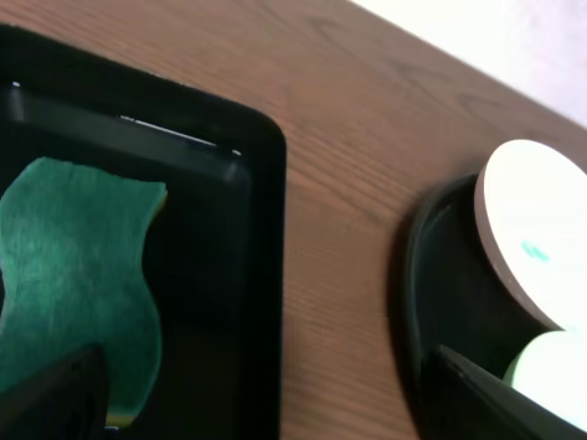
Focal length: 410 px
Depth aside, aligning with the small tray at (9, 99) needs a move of 15 cm left and 3 cm up.
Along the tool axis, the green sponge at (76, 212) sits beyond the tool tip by 10 cm.
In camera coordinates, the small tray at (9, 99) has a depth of 24 cm.
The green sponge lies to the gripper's left.
